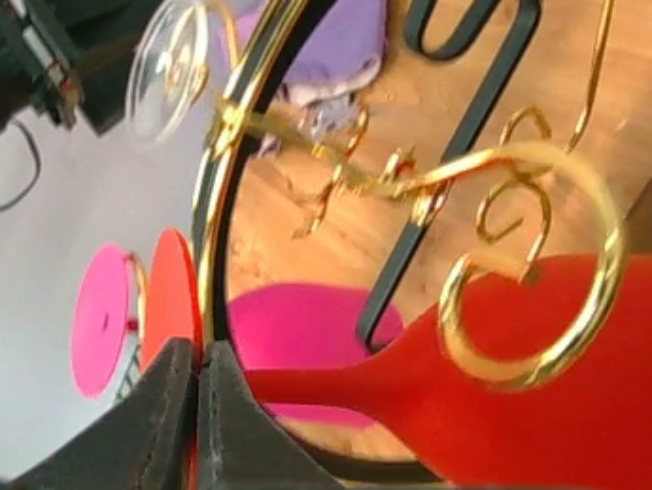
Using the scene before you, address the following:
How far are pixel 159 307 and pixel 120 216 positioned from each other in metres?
0.711

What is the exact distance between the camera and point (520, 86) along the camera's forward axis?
1.735ft

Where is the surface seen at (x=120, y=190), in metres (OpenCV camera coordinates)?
(-0.240, -0.064, 0.833)

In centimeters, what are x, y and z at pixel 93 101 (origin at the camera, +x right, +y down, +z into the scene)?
(-16.3, -10.1, 50.2)

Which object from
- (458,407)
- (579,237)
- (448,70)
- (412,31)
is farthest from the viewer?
(448,70)

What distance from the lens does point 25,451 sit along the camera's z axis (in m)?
0.916

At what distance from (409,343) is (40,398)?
82.3 centimetres

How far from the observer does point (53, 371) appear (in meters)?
0.890

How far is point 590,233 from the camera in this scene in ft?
1.505

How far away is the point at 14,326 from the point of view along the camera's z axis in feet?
2.748

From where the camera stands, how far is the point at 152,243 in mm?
881

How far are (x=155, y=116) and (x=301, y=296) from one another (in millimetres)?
141

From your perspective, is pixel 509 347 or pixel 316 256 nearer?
pixel 509 347

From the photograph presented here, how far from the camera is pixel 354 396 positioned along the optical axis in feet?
0.583

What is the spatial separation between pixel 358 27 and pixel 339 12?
1.54 inches

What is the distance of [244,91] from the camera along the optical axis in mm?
220

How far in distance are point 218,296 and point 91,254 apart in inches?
25.68

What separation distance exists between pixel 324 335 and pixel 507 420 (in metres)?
0.221

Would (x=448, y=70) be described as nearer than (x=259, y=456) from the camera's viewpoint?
No

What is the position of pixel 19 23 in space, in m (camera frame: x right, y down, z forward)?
(-0.185, -0.134, 0.426)

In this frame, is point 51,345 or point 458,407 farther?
point 51,345

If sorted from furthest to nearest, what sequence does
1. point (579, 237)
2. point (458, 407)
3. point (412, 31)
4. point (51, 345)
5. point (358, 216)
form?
point (51, 345), point (358, 216), point (579, 237), point (412, 31), point (458, 407)

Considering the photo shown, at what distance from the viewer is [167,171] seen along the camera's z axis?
0.854 meters
